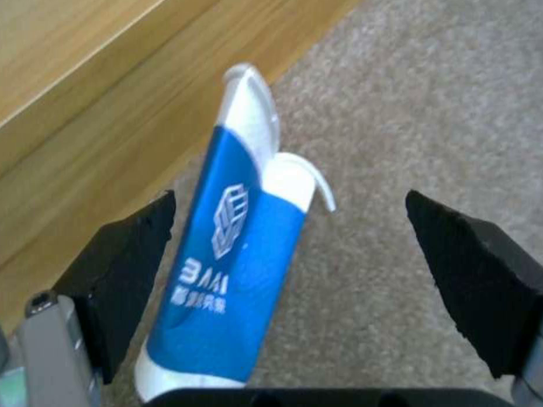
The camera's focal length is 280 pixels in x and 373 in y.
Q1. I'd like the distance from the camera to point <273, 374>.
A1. 16.3 cm

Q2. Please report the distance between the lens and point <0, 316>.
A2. 17.7 cm

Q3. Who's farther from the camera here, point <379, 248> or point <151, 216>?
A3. Point <379, 248>

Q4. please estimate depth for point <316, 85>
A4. 23.2 cm

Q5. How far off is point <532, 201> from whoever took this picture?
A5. 17.3 cm

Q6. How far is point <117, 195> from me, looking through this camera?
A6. 18.9 cm

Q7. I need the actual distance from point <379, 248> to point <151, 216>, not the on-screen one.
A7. 13.7 cm

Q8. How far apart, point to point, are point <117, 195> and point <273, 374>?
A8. 13.4 cm

